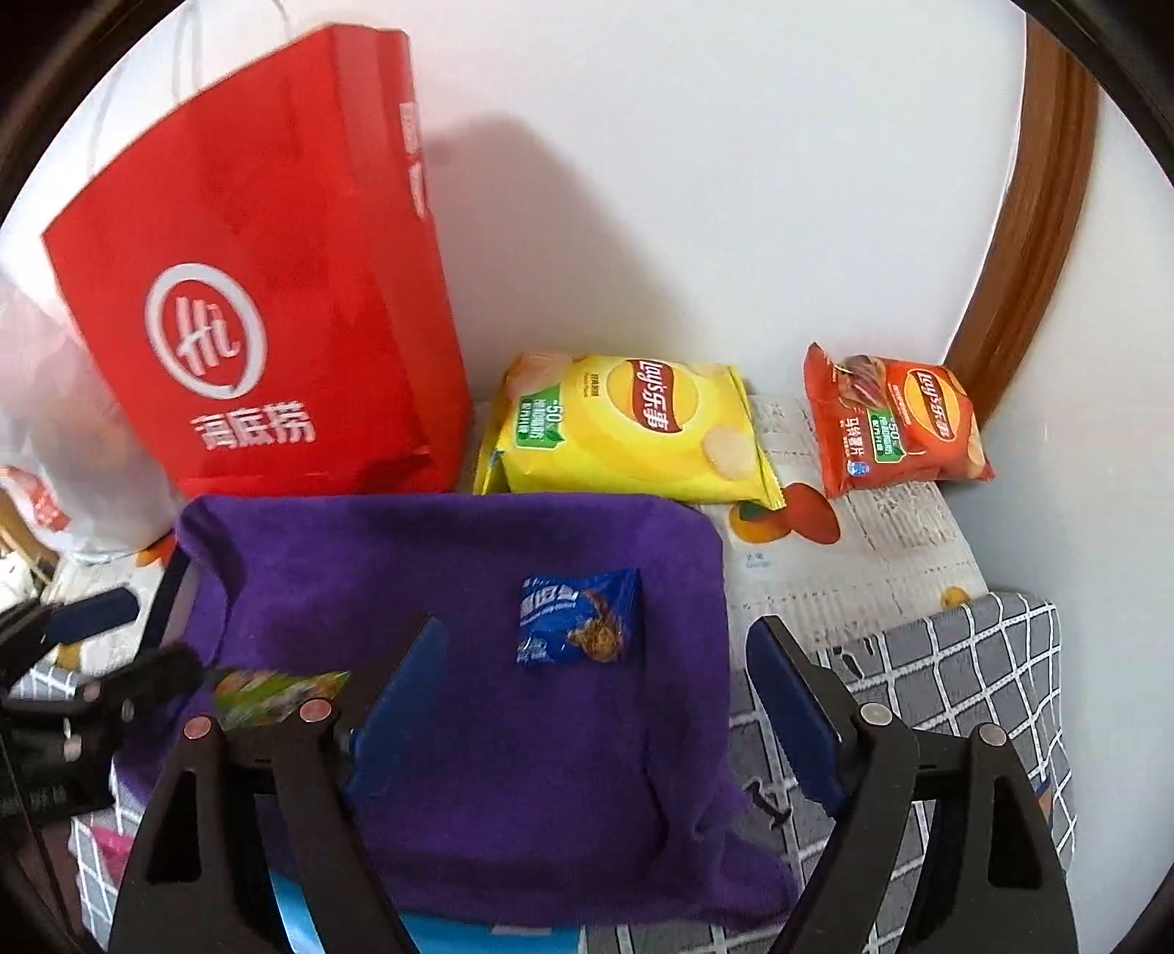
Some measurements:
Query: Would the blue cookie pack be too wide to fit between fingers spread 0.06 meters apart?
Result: nope
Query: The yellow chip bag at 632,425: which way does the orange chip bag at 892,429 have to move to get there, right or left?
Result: left
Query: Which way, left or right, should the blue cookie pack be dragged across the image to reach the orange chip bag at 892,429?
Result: right
